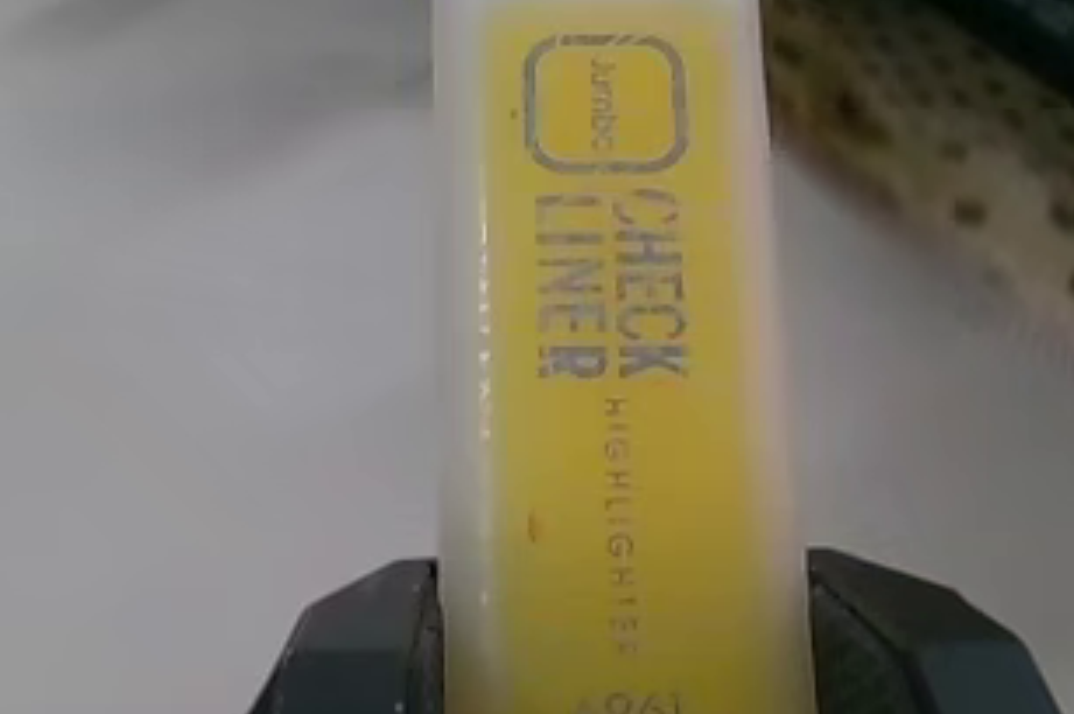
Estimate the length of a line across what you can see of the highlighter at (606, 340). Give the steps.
Physical span ≈ 2.2 cm
Edge pixels: (444, 345), (776, 335)
Apparent span = √((776 - 444)² + (345 - 335)²) = 332 px
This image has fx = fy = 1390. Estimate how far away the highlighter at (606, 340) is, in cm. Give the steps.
Depth = focal length · physical span / apparent span = 1390 · 2.2 / 332 = 9.2 cm
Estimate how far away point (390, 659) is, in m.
0.077
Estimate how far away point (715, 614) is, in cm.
8.9
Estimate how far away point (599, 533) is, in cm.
9.0
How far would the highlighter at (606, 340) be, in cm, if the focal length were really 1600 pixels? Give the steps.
Depth = focal length · physical span / apparent span = 1600 · 2.2 / 332 = 10.6 cm
